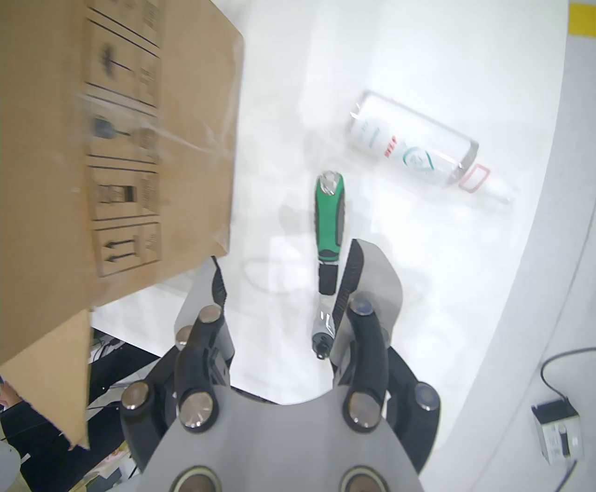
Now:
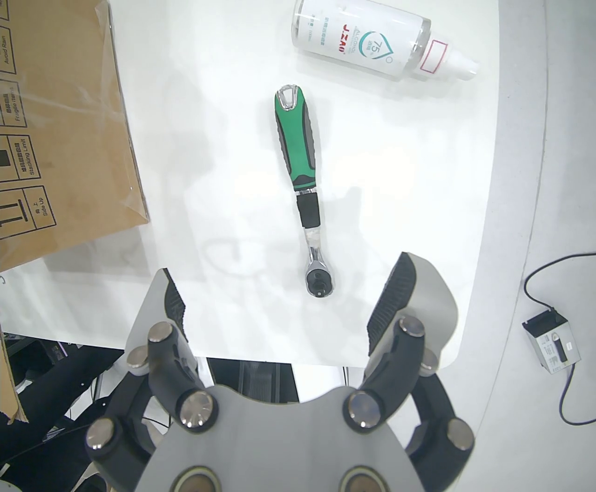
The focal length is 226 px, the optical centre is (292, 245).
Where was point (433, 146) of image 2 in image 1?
[459, 249]
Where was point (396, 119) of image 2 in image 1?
[428, 218]
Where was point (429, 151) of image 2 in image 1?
[455, 253]
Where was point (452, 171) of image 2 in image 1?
[474, 276]
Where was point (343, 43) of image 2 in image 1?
[389, 151]
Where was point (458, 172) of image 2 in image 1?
[480, 278]
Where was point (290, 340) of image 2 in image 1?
[286, 388]
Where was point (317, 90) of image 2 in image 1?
[357, 175]
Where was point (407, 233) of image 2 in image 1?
[419, 322]
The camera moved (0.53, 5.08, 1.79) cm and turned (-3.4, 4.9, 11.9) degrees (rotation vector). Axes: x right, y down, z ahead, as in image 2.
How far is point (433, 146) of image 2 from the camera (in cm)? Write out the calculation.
Same point in image 1: (459, 249)
Lens distortion: too large to triangulate
Depth by eye ~ 19.5 cm
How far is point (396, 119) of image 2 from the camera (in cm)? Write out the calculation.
Same point in image 1: (428, 218)
Lens distortion: too large to triangulate
Depth by eye ~ 19.2 cm
